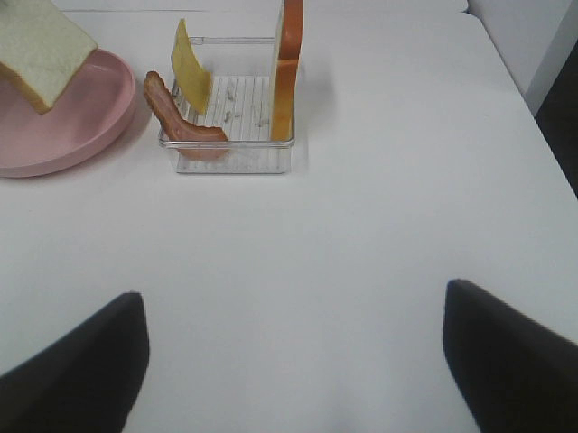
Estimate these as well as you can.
To put the bacon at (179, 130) dead centre, is aiming the camera a bit more to the right the correct fix?
[A] yes [B] no
Answer:
[B]
Suppose the image is mirrored across its horizontal midline. Is the bacon then left or right of centre?
[A] left [B] right
Answer:
[A]
